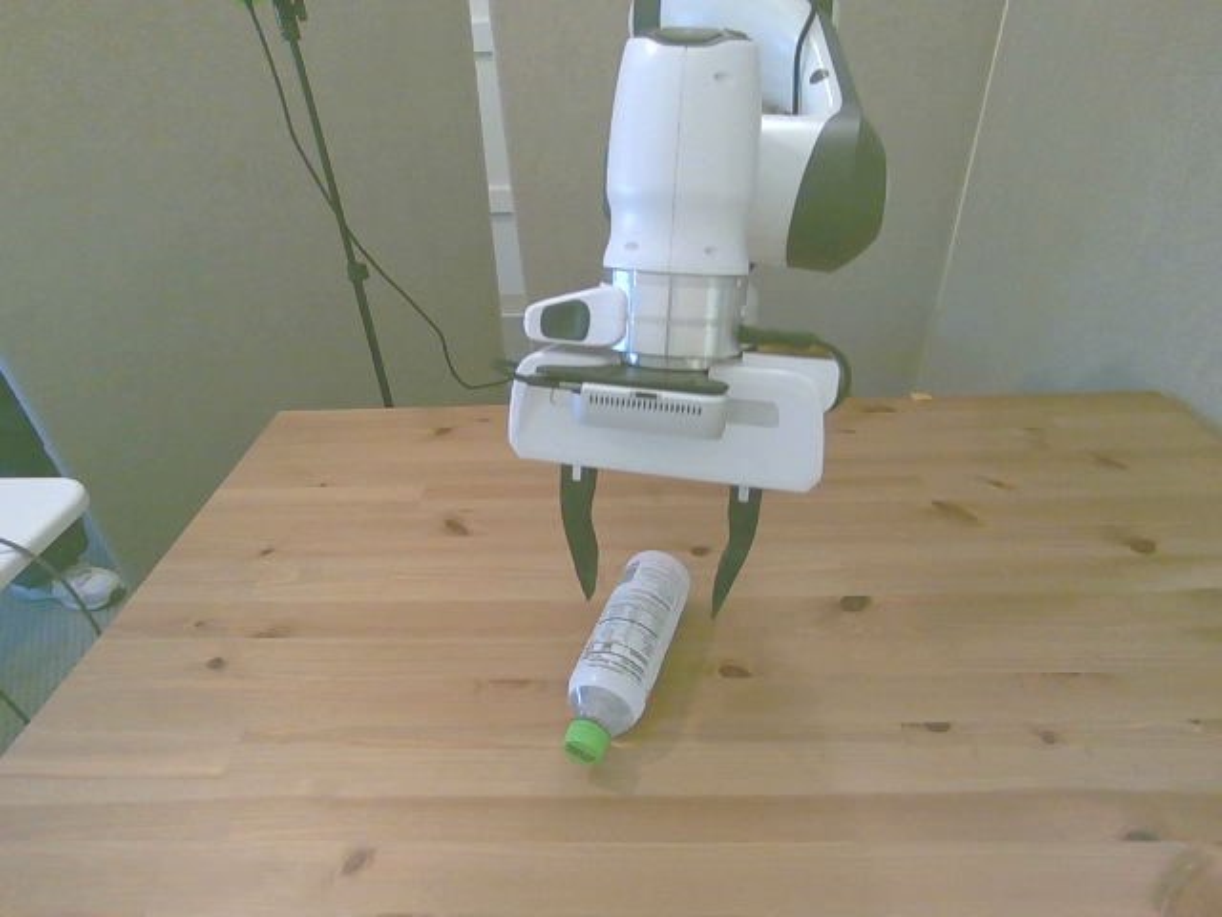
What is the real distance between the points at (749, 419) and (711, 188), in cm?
13.4
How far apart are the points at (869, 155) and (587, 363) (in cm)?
21.7
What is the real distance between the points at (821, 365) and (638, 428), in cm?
11.6
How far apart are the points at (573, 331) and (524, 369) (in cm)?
4.5
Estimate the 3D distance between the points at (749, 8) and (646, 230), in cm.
28.9
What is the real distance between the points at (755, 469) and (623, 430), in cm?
8.5
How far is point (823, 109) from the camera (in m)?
0.51
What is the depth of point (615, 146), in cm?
41.2
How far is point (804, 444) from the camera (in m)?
0.44
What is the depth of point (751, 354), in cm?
44.9
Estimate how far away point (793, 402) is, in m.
0.44
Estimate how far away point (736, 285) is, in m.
0.43
